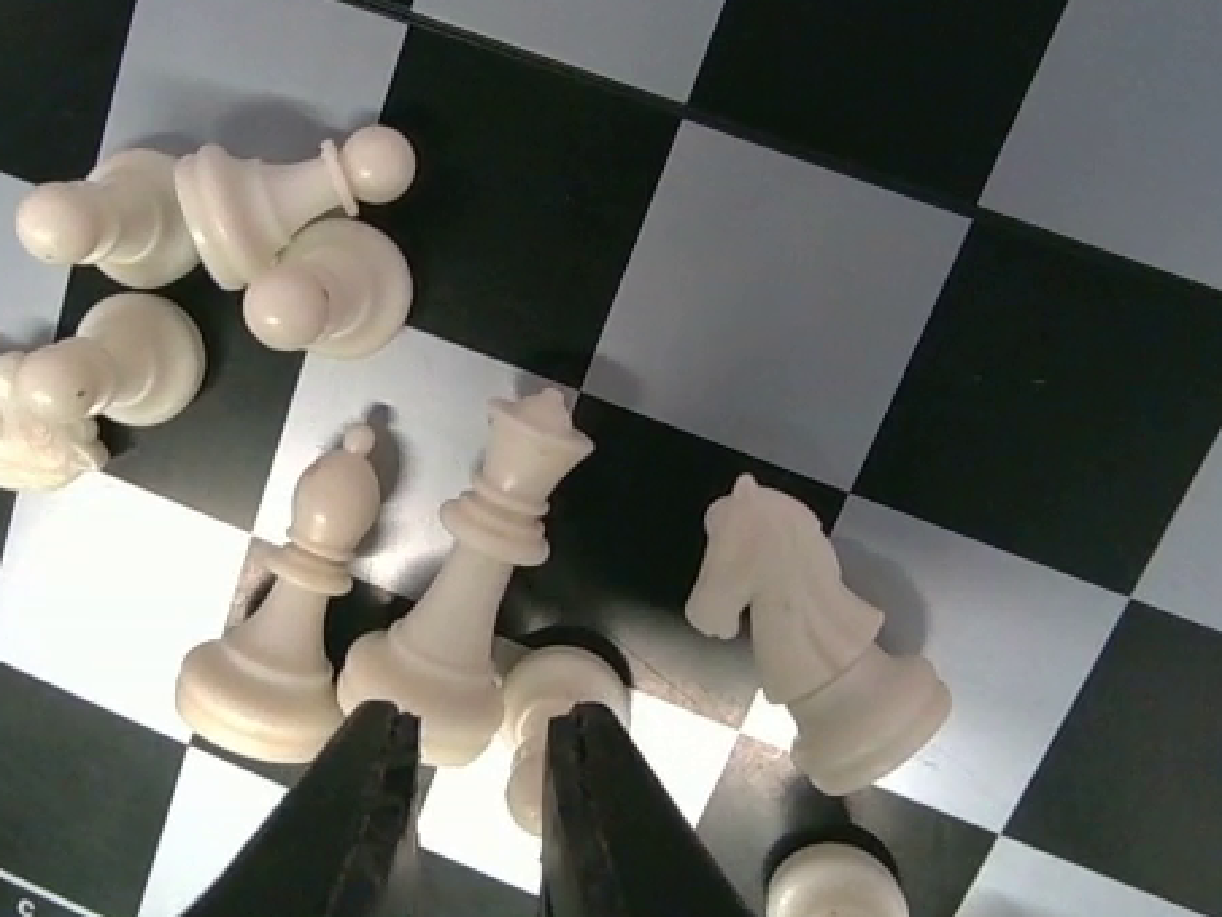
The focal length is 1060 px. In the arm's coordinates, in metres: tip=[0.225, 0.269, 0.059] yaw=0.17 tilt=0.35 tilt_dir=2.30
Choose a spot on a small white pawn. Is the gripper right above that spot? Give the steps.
Small white pawn: pixel (559, 675)
Going straight down, the gripper lands at: (544, 613)
Error right in the image ≈ 0.002 m
Error up in the image ≈ -0.006 m
Image right, in the arm's axes = (cos(yaw), sin(yaw)) = (cos(0.17), sin(0.17)) = (0.986, 0.169)
Image up, in the arm's axes = (-sin(yaw), cos(yaw)) = (-0.169, 0.986)
Move = error right * image right + error up * image up = 0.002 * (0.986, 0.169) + (-0.006) * (-0.169, 0.986) = (0.003, -0.006) m
Target = tip + move = (0.225, 0.269) + (0.003, -0.006) = (0.228, 0.263) m
Length of the move = sqrt(0.003^2 + (-0.006)^2) = 0.007 m
Lined up (within 0.02 m)? 0.007 < 0.02, so yes
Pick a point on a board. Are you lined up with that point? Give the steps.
Board: pixel (864, 106)
Going straight down, the gripper lands at: (544, 613)
Error right in the image ≈ 0.033 m
Error up in the image ≈ 0.057 m
Image right, in the arm's axes = (cos(yaw), sin(yaw)) = (cos(0.17), sin(0.17)) = (0.986, 0.169)
Image up, in the arm's axes = (-sin(yaw), cos(yaw)) = (-0.169, 0.986)
Move = error right * image right + error up * image up = 0.033 * (0.986, 0.169) + 0.057 * (-0.169, 0.986) = (0.023, 0.062) m
Target = tip + move = (0.225, 0.269) + (0.023, 0.062) = (0.248, 0.331) m
Length of the move = sqrt(0.023^2 + 0.062^2) = 0.066 m
Lined up (within 0.02 m)? 0.066 >= 0.02, so no
